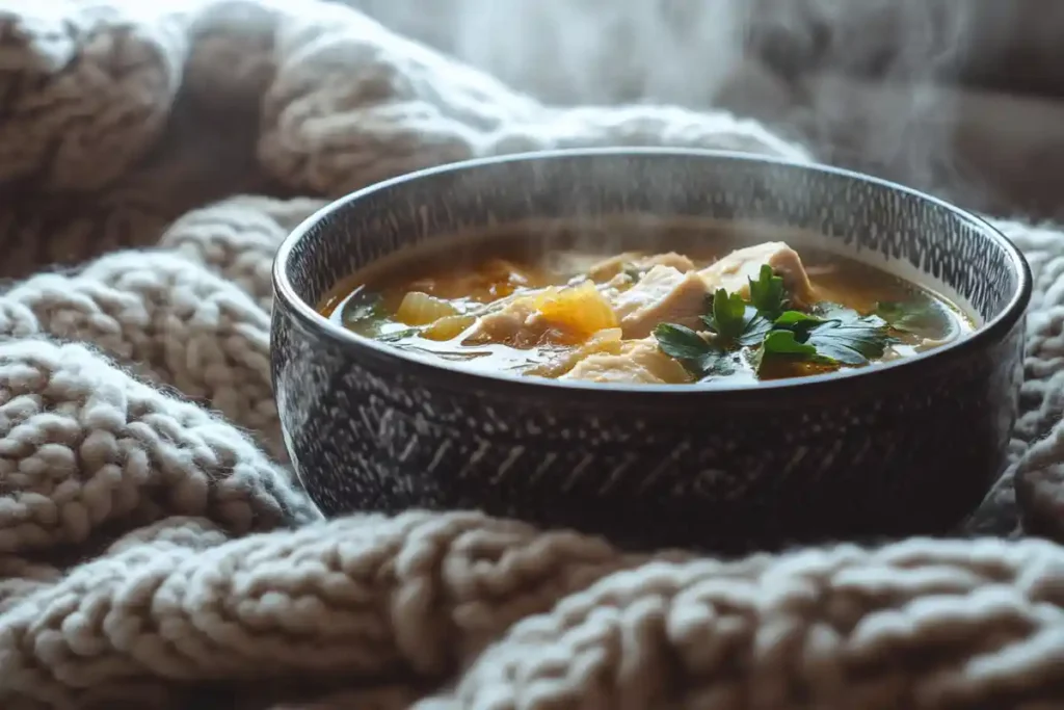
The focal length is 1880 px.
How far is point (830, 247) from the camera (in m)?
0.491
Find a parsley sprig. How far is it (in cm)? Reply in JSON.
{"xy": [773, 331], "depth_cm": 42.6}
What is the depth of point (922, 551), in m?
0.337
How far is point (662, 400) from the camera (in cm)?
35.0
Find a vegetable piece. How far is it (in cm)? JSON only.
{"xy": [576, 310], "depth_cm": 44.2}
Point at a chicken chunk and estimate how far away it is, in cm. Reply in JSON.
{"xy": [547, 318], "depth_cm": 44.2}
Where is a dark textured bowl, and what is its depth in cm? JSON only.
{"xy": [656, 431], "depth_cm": 35.1}
